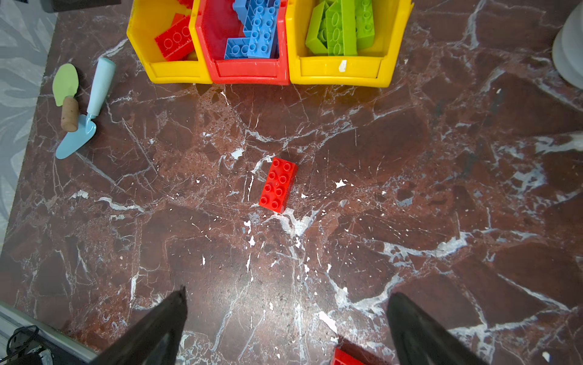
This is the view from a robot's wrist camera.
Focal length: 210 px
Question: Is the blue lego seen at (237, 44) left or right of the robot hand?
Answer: Left

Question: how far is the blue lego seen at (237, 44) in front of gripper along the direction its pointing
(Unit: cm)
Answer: About 29.8 cm

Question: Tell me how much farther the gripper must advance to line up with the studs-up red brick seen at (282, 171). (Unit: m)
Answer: About 0.185 m

